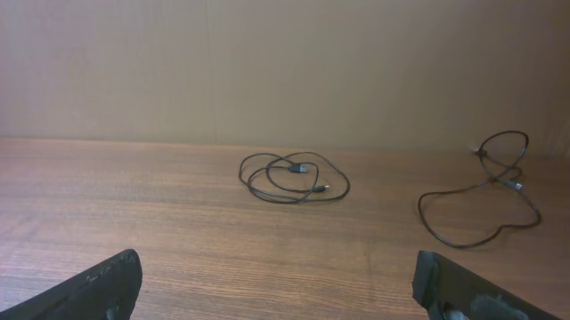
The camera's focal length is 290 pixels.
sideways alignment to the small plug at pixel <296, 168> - 23 millimeters to the right
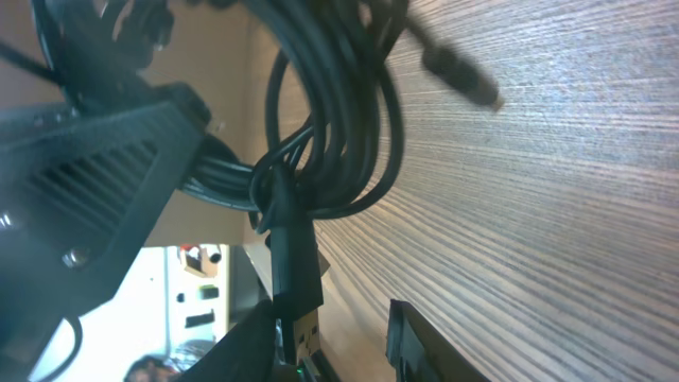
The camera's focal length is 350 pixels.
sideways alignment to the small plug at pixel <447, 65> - 72 millimeters to the right
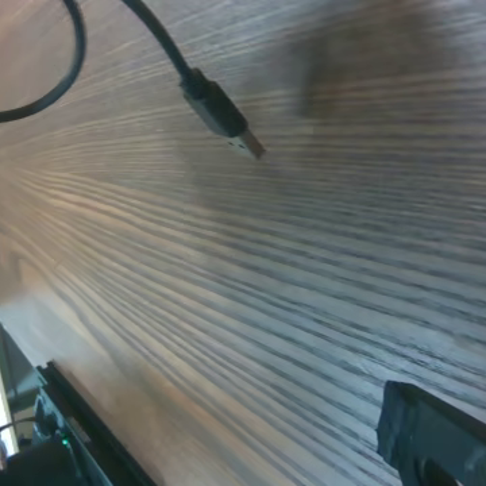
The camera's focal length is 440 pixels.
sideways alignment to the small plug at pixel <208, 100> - 9 millimeters to the right
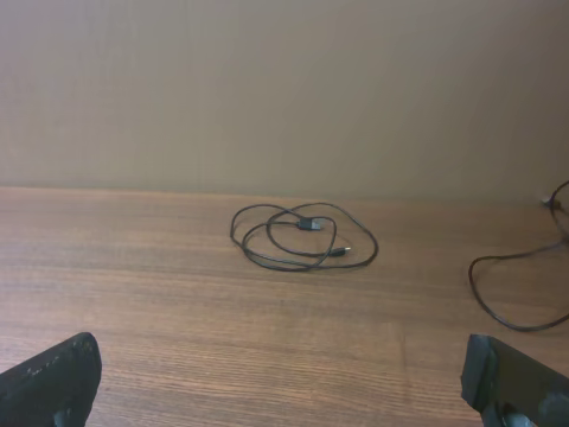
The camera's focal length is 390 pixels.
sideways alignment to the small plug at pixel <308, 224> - 26 millimeters to the right
